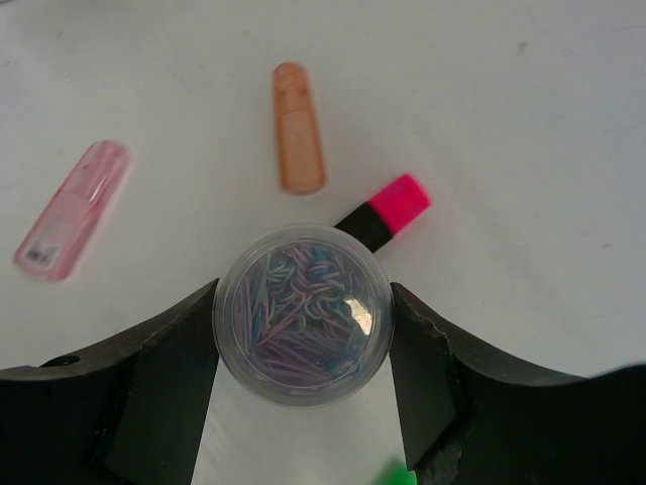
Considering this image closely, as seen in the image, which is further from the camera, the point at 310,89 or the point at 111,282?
the point at 310,89

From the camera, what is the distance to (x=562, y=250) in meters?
0.259

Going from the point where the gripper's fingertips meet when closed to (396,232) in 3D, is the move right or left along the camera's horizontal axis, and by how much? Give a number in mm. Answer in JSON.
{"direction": "right", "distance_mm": 50}

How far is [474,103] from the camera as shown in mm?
270

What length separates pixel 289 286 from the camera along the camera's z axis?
0.125 metres

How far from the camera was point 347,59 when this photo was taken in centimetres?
26.5

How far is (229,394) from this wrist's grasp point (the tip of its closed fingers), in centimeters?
10.8

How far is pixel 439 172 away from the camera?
0.258m

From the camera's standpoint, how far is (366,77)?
0.866ft

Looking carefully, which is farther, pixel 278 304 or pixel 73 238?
pixel 73 238

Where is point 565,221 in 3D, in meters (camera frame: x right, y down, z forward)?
(0.163, -0.018, 0.263)

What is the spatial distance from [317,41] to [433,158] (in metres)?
0.110

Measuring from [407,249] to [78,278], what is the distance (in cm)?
19.4

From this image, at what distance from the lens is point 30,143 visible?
23.2 centimetres

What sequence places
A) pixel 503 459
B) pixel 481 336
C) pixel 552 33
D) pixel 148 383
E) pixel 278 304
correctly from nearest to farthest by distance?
pixel 503 459, pixel 148 383, pixel 278 304, pixel 481 336, pixel 552 33

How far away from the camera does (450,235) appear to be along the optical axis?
0.826ft

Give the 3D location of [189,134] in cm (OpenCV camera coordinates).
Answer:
(-8.3, -7.0, 24.4)

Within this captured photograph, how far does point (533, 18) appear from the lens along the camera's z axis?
28.7 centimetres

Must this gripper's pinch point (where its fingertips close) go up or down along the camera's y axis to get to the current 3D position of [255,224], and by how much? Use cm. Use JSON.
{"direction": "up", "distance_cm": 3.1}

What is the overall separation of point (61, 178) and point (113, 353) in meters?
0.197

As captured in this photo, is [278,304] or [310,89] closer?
[278,304]

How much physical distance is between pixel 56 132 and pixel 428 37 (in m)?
0.250

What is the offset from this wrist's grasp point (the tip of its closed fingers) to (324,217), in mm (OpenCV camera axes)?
(7, -36, 95)

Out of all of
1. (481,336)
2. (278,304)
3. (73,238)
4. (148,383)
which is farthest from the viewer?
(481,336)

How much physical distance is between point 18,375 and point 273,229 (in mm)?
183

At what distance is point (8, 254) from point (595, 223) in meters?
0.365

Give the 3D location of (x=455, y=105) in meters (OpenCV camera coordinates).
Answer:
(0.090, -0.097, 0.268)
